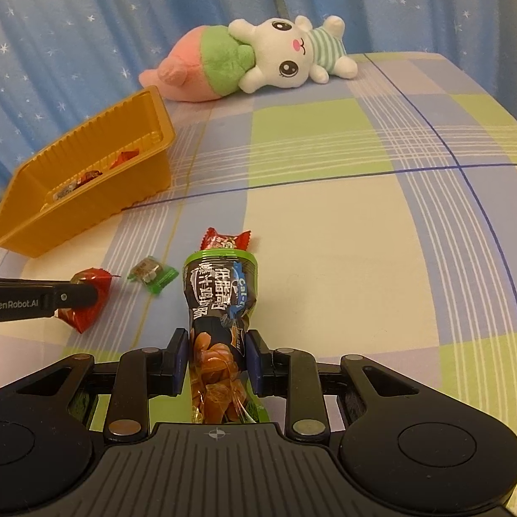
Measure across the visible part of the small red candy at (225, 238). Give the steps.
Real size ≈ 3.8 cm
Endpoints: (203, 238), (249, 239)
Apparent size = √((249 − 203)² + (239 − 238)²) = 46 px
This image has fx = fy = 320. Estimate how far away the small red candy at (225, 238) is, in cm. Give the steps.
Distance from the camera = focal length × real size / apparent size = 320 × 3.8 / 46 = 26.4 cm
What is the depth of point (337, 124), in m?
0.337
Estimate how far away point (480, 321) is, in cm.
15.3
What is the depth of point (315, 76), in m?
0.418
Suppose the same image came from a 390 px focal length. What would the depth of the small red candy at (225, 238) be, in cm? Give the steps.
Distance from the camera = focal length × real size / apparent size = 390 × 3.8 / 46 = 32.2 cm
